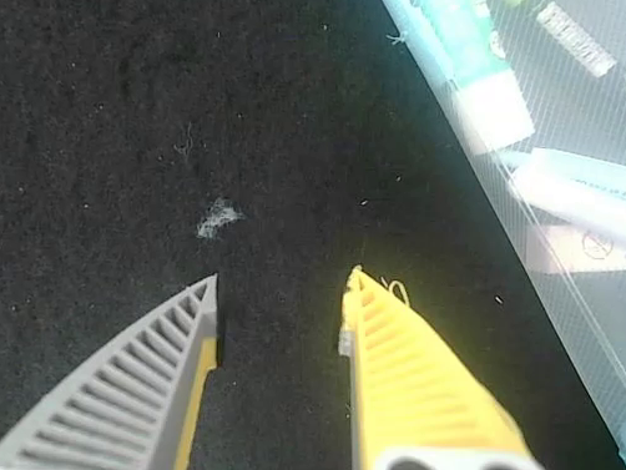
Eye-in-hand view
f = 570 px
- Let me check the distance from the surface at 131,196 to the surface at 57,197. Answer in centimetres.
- 2.6 cm
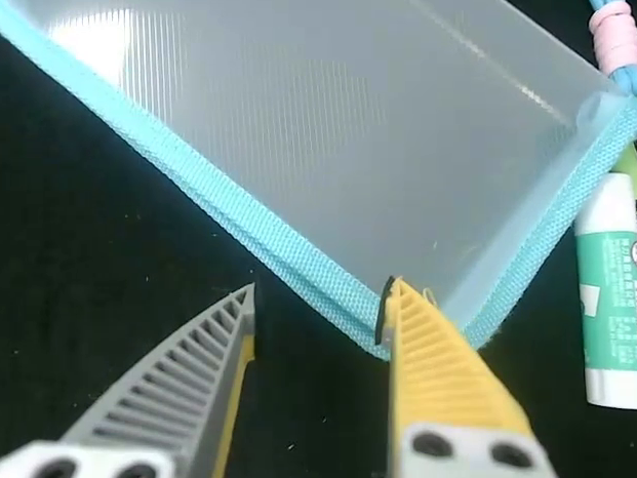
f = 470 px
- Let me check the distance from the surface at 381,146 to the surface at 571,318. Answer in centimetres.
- 9.8 cm
